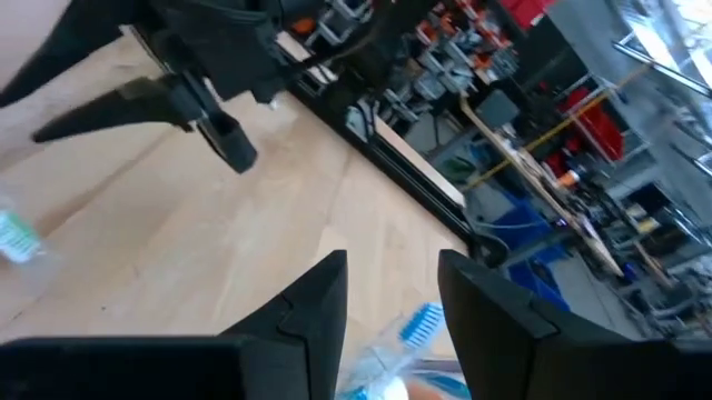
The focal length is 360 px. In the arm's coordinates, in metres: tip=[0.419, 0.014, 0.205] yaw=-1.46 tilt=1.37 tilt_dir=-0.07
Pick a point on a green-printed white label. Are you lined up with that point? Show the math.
Green-printed white label: at (20, 243)
Where the gripper would land if lowered straight down: below the picture
Gap right in the picture ≈ -0.115 m
Gap up in the picture ≈ 0.072 m
Picture right, in the arm's axes = (cos(yaw), sin(yaw)) = (cos(-1.46), sin(-1.46)) = (0.111, -0.994)
Picture up, in the arm's axes = (-sin(yaw), cos(yaw)) = (0.994, 0.111)
Move = gap right × picture right + gap up × picture up = -0.115 × (0.111, -0.994) + 0.072 × (0.994, 0.111) = (0.059, 0.122) m
New position = tip + move = (0.419, 0.014) + (0.059, 0.122) = (0.478, 0.136) m
Distance to move = √(0.059² + 0.122²) = 0.136 m
Lined up (within 0.02 m)? 0.136 ≥ 0.02, so no
